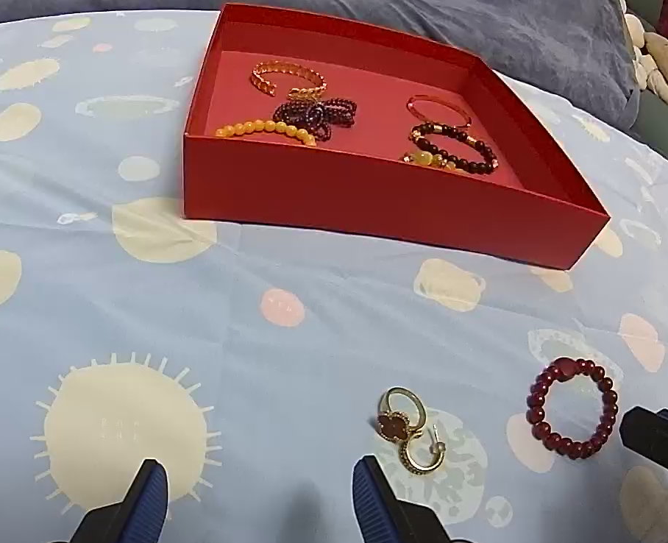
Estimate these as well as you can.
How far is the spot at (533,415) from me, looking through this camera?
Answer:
~19.0 centimeters
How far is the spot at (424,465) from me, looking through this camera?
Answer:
~16.2 centimeters
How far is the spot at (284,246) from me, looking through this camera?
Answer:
~21.8 centimeters
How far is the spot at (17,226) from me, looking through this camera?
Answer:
~18.7 centimeters
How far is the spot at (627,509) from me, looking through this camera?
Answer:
~17.1 centimeters
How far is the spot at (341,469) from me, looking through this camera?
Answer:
~15.3 centimeters
